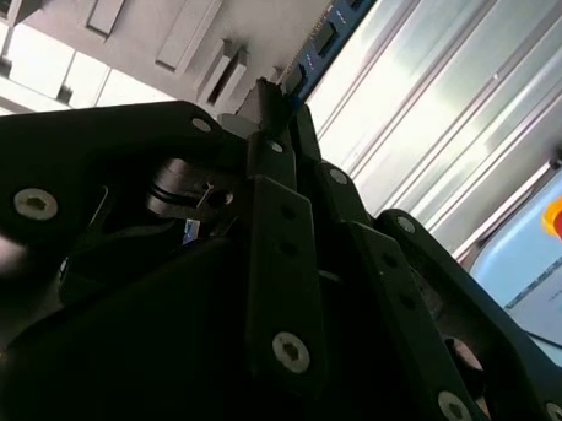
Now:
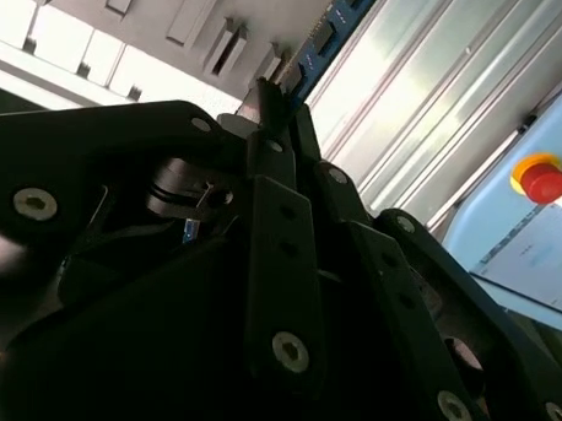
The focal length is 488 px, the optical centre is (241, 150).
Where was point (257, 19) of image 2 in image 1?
[258, 40]
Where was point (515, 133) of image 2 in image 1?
[547, 166]
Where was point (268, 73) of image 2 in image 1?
hidden
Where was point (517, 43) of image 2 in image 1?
[552, 69]
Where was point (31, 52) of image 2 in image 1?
[6, 75]
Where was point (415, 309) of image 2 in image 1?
on the gripper
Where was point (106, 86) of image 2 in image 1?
hidden
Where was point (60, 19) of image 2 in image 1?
[37, 39]
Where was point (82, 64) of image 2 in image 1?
[64, 88]
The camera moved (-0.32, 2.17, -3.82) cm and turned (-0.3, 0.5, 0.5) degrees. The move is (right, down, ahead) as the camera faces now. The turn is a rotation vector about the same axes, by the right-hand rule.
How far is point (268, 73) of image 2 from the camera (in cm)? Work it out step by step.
In image 1: hidden, so can't triangulate
Depth by eye ≈ 32.2 cm
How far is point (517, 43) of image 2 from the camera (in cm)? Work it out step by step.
In image 1: (552, 69)
Lens distortion: small
Corrected for the turn = (552, 69) rotated by (0.3, -0.5, -0.5) degrees = (546, 64)
Shift in x = 546 - 517 = 29 px
Pixels from centre = 546 - 241 = 305 px
Depth = (focal length · move right - pixels from centre · move ahead) / shift = (488 · (-0.32) - 305 · (-3.82)) / 29 = (-156.16 - (-1165.1)) / 29 = 1008.94 / 29 = 34.8 cm
